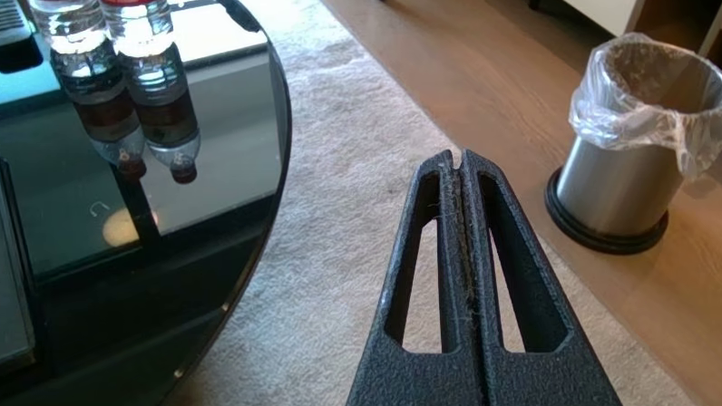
<question>Measure the straight-line distance from the surface at 640,140 to the surface at 568,83. In inches, please.</question>
<answer>Roughly 25.4 inches in a straight line.</answer>
<question>How far off is the surface at 707,372 from whoever took this picture? In inches, please.</question>
<answer>Roughly 34.5 inches.</answer>
<question>Depth to the surface at 335,179, please. In inches, please.</question>
<answer>The depth is 45.3 inches.</answer>
<question>How far back from the lens is the surface at 568,83? In inches, please.</question>
<answer>Close to 54.7 inches.</answer>
